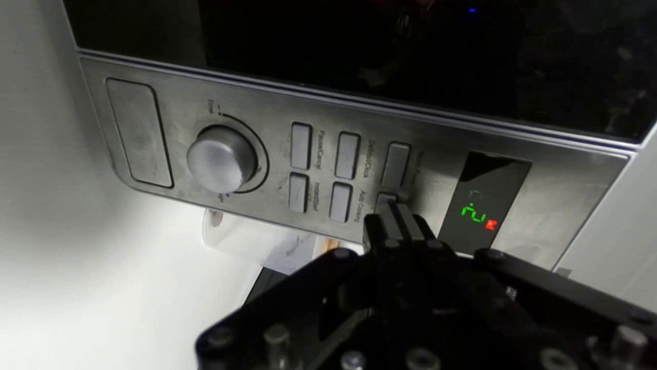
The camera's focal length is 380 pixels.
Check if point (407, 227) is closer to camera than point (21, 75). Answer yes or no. yes
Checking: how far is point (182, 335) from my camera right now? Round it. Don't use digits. forty-three centimetres
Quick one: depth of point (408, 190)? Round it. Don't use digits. seventeen centimetres
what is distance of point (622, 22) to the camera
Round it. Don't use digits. twelve centimetres
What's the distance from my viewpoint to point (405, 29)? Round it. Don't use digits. thirteen centimetres
